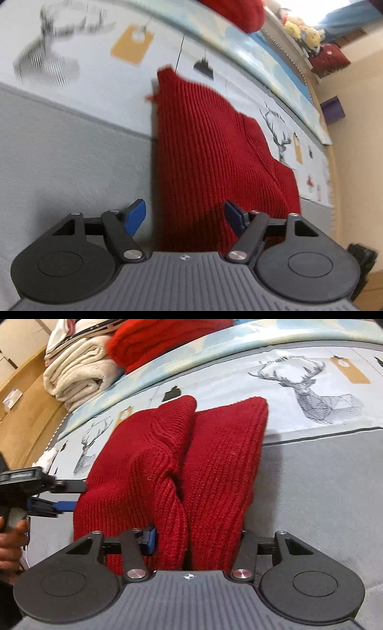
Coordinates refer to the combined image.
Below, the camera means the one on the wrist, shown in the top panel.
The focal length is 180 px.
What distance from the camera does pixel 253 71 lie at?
0.500 m

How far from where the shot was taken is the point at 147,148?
235mm

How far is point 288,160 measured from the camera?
0.478 meters

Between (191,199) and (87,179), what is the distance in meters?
0.119

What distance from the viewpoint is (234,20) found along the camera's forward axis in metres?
0.535

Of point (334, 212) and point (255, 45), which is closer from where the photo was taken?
point (255, 45)

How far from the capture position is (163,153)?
7.65 inches

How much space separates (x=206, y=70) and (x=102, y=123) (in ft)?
0.878

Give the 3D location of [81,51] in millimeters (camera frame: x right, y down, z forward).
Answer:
(-168, -173, 207)

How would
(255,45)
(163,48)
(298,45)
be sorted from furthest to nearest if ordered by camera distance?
(298,45) → (255,45) → (163,48)

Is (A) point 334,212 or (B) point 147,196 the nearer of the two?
(B) point 147,196

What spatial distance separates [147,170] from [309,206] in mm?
591

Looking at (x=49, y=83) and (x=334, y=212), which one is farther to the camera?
(x=334, y=212)

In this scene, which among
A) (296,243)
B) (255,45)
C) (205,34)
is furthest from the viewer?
(255,45)

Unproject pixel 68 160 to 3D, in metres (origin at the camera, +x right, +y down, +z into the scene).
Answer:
(-0.136, -0.001, 0.172)

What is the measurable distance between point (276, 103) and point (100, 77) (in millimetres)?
567

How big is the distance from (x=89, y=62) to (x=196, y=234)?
10.78 inches

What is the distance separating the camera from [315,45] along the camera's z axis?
36.39 inches

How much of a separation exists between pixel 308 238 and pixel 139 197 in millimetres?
187

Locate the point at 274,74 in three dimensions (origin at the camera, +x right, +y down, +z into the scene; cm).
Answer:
(37.4, -37.0, 63.8)

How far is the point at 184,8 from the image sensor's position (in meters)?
0.404

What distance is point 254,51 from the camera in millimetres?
576

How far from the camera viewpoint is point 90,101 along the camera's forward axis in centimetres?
20.4
